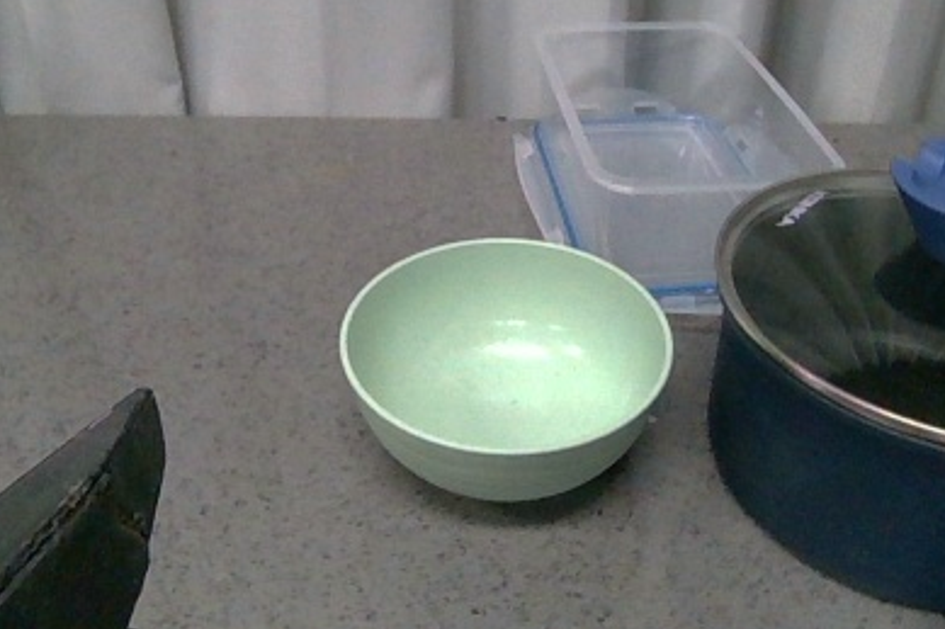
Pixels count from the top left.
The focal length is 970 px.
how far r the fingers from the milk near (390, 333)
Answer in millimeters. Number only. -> no milk in view
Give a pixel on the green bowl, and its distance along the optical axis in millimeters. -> (511, 363), 456mm
